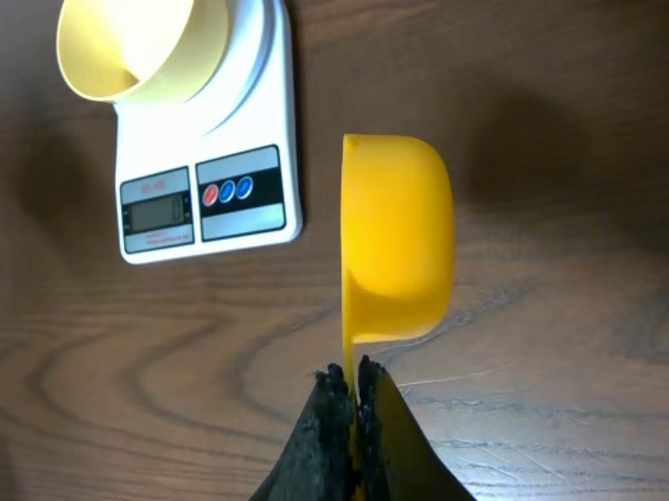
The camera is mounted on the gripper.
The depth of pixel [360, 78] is 0.29 meters.
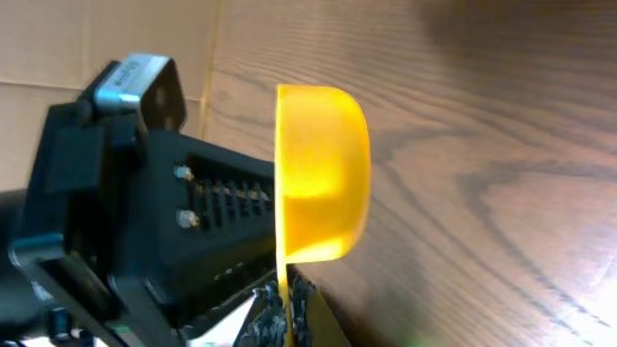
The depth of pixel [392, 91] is 0.32 meters.
